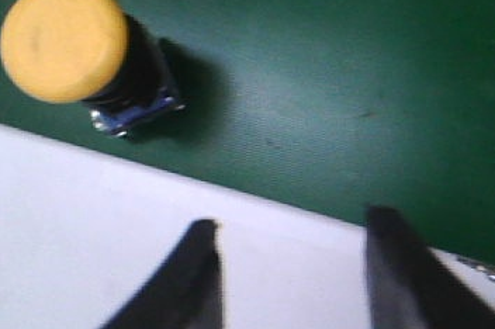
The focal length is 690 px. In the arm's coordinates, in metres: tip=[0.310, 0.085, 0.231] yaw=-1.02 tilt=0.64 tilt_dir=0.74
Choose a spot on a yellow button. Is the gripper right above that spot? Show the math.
Yellow button: pixel (63, 31)
Spot straight below the gripper: (353, 268)
Gap right in the picture ≈ -0.076 m
Gap up in the picture ≈ 0.069 m
Picture right, in the arm's axes = (cos(yaw), sin(yaw)) = (cos(-1.02), sin(-1.02)) = (0.523, -0.852)
Picture up, in the arm's axes = (-sin(yaw), cos(yaw)) = (0.852, 0.523)
Move = gap right × picture right + gap up × picture up = -0.076 × (0.523, -0.852) + 0.069 × (0.852, 0.523) = (0.019, 0.101) m
Target = tip + move = (0.310, 0.085) + (0.019, 0.101) = (0.329, 0.186) m
Length of the move = √(0.019² + 0.101²) = 0.103 m
Lined up (within 0.02 m)? 0.103 ≥ 0.02, so no
